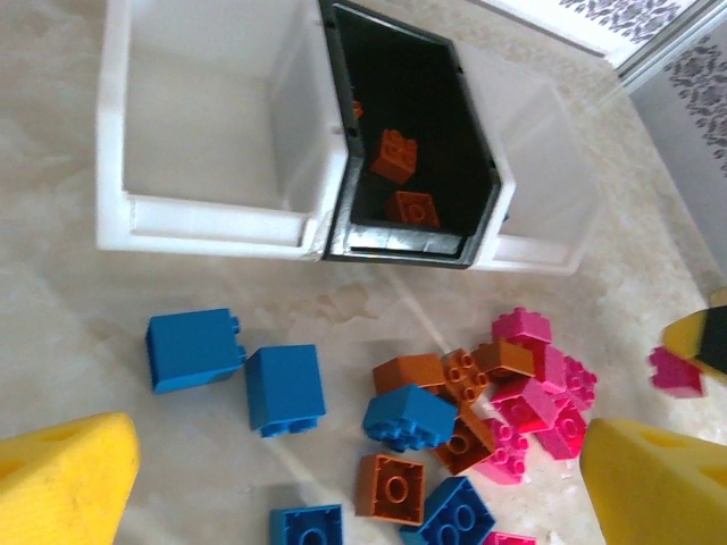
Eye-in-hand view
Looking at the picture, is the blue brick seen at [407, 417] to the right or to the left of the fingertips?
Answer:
right
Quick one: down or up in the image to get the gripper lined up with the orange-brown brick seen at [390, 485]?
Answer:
down
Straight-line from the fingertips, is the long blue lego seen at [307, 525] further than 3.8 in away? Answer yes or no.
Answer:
yes
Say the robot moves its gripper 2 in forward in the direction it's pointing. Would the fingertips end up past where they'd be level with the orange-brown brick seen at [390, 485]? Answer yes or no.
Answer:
no
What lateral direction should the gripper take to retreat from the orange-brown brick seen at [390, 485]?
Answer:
left
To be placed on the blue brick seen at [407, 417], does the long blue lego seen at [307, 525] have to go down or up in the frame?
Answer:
up
